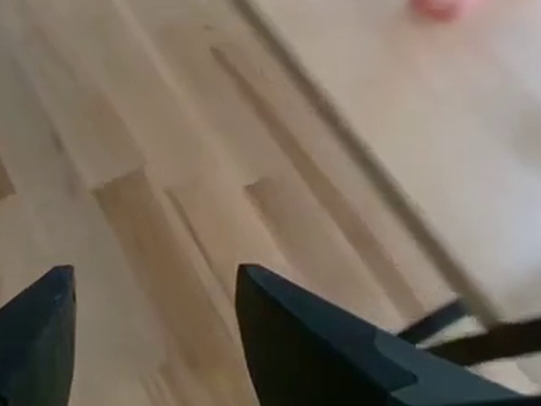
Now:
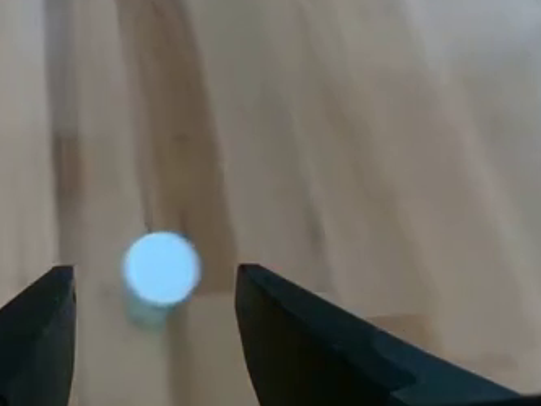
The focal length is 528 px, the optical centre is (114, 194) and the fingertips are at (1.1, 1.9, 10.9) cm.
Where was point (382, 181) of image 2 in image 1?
[97, 93]
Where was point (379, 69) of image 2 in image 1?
[81, 18]
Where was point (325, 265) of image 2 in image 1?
[69, 159]
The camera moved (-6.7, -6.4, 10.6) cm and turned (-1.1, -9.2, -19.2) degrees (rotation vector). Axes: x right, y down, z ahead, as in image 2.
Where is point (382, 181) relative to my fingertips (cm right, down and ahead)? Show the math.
Same point in image 1: (97, 93)
Lens distortion: small
Without the rotation = (97, 93) rotated by (1.1, 9.2, 19.2) degrees = (217, 96)
Shift in x = 217 − 382 = -165 px
Pixels from centre = 217 − 114 = 103 px
Depth = (focal length × move right − pixels from centre × move ahead) / shift = (528 × (-6.7) − 103 × 10.6) / (-165) = (-3537.6 − 1091.8) / (-165) = -4629.4 / (-165) = 28.1 cm
Right of the camera = (x − centre x) × depth / focal length = (382 − 114) × 28.1 / 528 = 14.3 cm
Down from the camera = (y − centre y) × depth / focal length = (181 − 194) × 28.1 / 528 = -0.7 cm
From the fingertips = (right, down, depth) − fingertips = (14.3, -0.7, 28.1) − (1.1, 1.9, 10.9) = (13.2, -2.6, 17.2) cm
If I closed now, would that point be between the fingertips? no
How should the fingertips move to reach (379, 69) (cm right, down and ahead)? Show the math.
Same point in image 1: (81, 18)
Lens distortion: small
Without the rotation = (81, 18) rotated by (1.1, 9.2, 19.2) degrees = (227, 18)
Shift in x = 227 − 379 = -152 px
Pixels from centre = 227 − 114 = 113 px
Depth = (focal length × move right − pixels from centre × move ahead) / shift = (528 × (-6.7) − 113 × 10.6) / (-152) = (-3537.6 − 1197.8) / (-152) = -4735.4 / (-152) = 31.2 cm
Right of the camera ≈ 15.8 cm
Down from the camera ≈ -7.5 cm
From the fingertips = (right, down, depth) − fingertips = (15.8, -7.5, 31.2) − (1.1, 1.9, 10.9) = (14.7, -9.4, 20.3) cm
If I closed now, would that point be between the fingertips? no
